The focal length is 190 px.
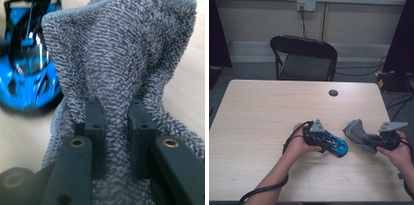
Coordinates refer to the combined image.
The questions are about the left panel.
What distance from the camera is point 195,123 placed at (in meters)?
0.165

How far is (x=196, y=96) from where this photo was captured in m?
0.180

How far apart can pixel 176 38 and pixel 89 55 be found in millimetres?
45

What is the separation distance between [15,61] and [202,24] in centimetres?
22.1

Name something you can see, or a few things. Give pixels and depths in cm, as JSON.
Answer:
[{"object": "car", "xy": [26, 68], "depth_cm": 17.1}, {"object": "terry fabric", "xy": [120, 64], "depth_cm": 8.4}]

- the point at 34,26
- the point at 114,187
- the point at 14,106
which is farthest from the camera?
the point at 34,26

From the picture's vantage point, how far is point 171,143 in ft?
0.219

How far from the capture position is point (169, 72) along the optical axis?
10.1cm

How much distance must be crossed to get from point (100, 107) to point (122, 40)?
32mm

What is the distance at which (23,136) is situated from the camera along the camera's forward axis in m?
0.163

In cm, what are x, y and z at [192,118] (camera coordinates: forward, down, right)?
(16.8, 1.4, 8.0)

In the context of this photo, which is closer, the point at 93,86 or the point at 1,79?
the point at 93,86

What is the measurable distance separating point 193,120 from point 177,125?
0.307 ft

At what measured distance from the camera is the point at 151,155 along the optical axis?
0.067 meters

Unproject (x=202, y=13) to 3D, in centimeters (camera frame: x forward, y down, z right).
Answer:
(24.3, -11.6, 12.9)

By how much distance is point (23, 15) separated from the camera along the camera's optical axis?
20.6 centimetres

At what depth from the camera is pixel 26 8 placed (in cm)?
21.4

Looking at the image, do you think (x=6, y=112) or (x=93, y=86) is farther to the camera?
(x=6, y=112)
